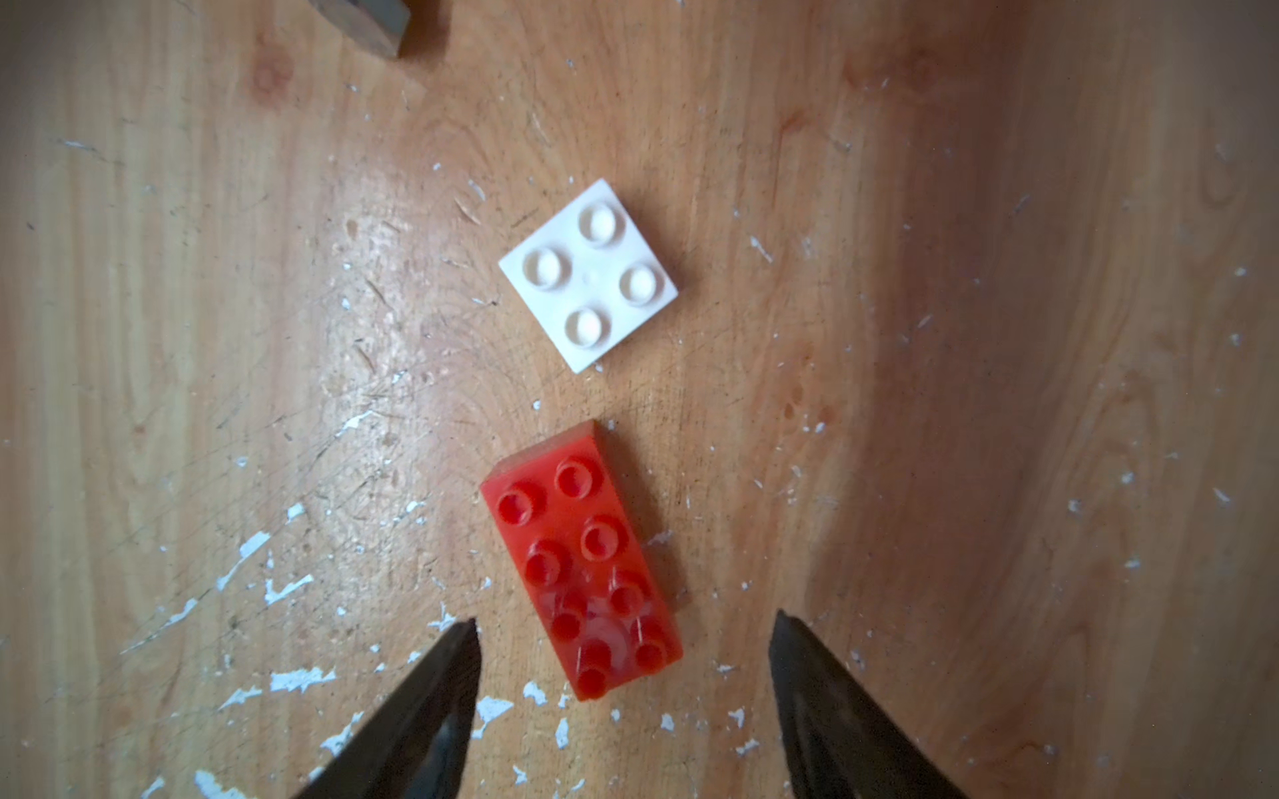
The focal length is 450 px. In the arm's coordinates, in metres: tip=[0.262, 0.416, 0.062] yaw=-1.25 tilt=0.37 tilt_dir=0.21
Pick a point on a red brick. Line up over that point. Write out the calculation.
Red brick: at (581, 560)
Spot straight below the gripper: (625, 590)
Gap right in the image ~ -0.012 m
Gap up in the image ~ 0.006 m
Image right, in the arm's axes = (cos(yaw), sin(yaw)) = (cos(-1.25), sin(-1.25)) = (0.315, -0.949)
Image up, in the arm's axes = (-sin(yaw), cos(yaw)) = (0.949, 0.315)
Move = gap right * image right + gap up * image up = -0.012 * (0.315, -0.949) + 0.006 * (0.949, 0.315) = (0.002, 0.013) m
New position = tip + move = (0.262, 0.416) + (0.002, 0.013) = (0.264, 0.429) m
Length of the move = sqrt(0.002**2 + 0.013**2) = 0.013 m
Lined up before moving (within 0.02 m)? 0.013 < 0.02, so yes
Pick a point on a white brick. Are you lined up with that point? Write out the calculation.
White brick: at (587, 273)
Spot straight below the gripper: (625, 590)
Gap right in the image ~ -0.010 m
Gap up in the image ~ 0.075 m
Image right, in the arm's axes = (cos(yaw), sin(yaw)) = (cos(-1.25), sin(-1.25)) = (0.315, -0.949)
Image up, in the arm's axes = (-sin(yaw), cos(yaw)) = (0.949, 0.315)
Move = gap right * image right + gap up * image up = -0.010 * (0.315, -0.949) + 0.075 * (0.949, 0.315) = (0.068, 0.033) m
New position = tip + move = (0.262, 0.416) + (0.068, 0.033) = (0.330, 0.449) m
Length of the move = sqrt(0.068**2 + 0.033**2) = 0.076 m
Lined up (within 0.02 m)? 0.076 >= 0.02, so no
